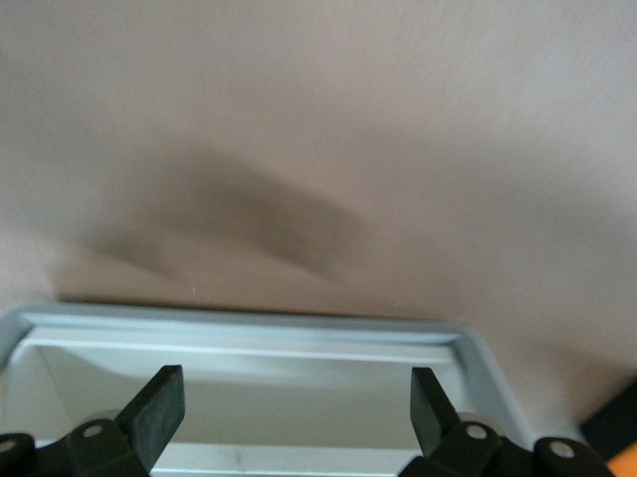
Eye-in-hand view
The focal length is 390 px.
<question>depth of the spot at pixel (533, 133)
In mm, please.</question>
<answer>The spot at pixel (533, 133) sits about 181 millimetres away.</answer>
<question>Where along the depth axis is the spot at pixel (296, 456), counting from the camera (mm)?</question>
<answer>I'd say 171 millimetres.</answer>
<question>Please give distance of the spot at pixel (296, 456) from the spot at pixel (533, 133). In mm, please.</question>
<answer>About 185 millimetres, straight-line.</answer>
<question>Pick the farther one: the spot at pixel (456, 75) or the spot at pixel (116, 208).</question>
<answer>That's the spot at pixel (116, 208).</answer>
